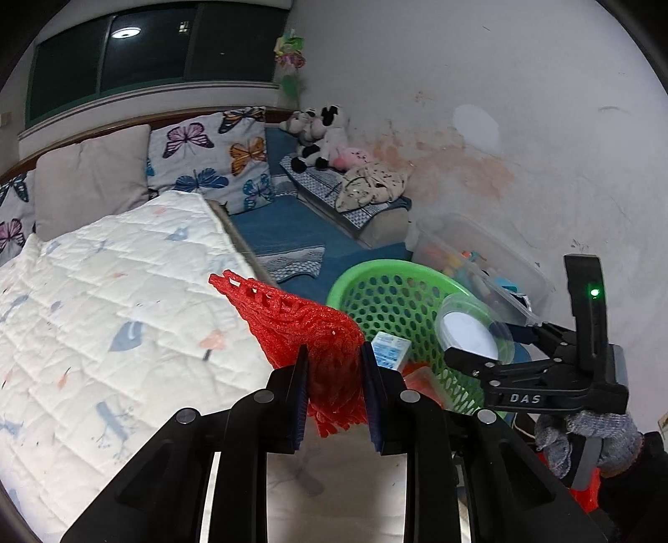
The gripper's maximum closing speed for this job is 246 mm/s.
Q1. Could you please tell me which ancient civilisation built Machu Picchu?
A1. The Inca

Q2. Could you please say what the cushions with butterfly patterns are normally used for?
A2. Resting or leaning on

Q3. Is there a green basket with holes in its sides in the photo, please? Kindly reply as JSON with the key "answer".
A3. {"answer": "yes"}

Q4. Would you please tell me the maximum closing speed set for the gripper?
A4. The gripper's maximum closing speed is 246 mm/s.

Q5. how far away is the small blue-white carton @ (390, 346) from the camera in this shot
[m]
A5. 0.411 m

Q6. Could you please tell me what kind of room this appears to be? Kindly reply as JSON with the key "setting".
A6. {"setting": "bedroom"}

